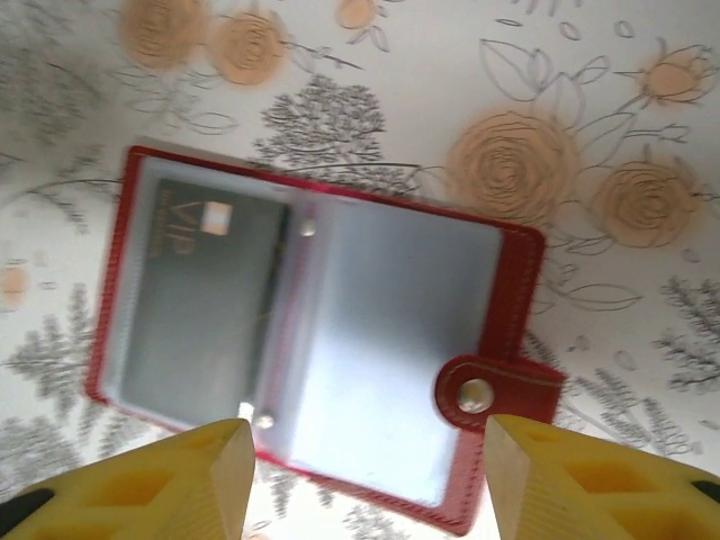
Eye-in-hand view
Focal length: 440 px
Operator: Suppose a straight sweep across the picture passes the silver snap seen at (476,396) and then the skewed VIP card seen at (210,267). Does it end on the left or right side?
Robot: left
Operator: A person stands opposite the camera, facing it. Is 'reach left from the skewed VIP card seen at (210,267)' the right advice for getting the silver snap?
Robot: yes
